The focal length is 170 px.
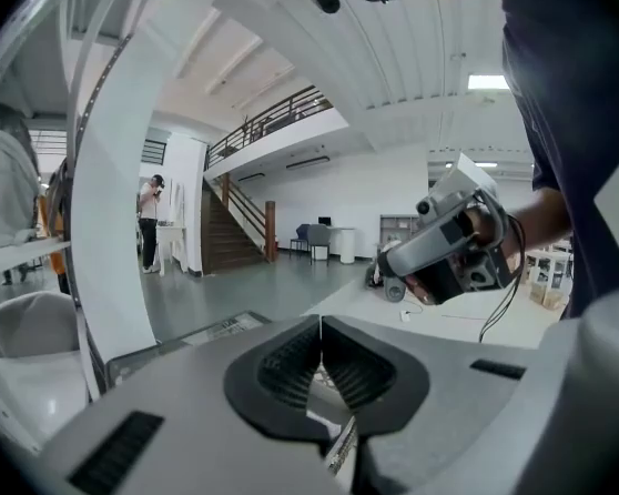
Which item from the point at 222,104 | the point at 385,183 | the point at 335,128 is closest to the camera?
the point at 335,128

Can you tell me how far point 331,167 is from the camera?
12.214 feet

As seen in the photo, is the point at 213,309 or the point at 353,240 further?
the point at 353,240

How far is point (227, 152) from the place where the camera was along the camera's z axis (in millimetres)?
4623

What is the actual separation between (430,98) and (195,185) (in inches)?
136.88

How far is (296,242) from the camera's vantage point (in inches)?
176.18

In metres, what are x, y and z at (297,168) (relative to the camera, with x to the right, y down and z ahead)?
(-0.317, -2.037, 4.017)

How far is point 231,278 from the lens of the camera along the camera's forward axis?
2.29m

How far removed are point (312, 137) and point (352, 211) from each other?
5.777ft

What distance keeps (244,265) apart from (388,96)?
3.56m

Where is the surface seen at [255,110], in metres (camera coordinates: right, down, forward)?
(-2.009, -4.874, 4.795)

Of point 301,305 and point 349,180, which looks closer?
point 301,305

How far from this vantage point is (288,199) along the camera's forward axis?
4.47m

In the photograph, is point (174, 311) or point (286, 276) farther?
point (286, 276)

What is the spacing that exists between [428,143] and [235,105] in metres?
6.71

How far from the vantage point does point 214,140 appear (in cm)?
555.4

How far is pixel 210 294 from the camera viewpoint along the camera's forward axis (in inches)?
67.20

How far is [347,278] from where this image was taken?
2.43 metres

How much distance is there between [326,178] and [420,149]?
2.20 meters

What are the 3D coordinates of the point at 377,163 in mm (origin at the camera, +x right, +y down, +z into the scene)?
(1445, -1788, 3137)

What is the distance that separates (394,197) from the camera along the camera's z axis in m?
3.05

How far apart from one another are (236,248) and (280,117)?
315.7cm

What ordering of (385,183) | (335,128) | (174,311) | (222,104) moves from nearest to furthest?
(174,311) → (335,128) → (385,183) → (222,104)
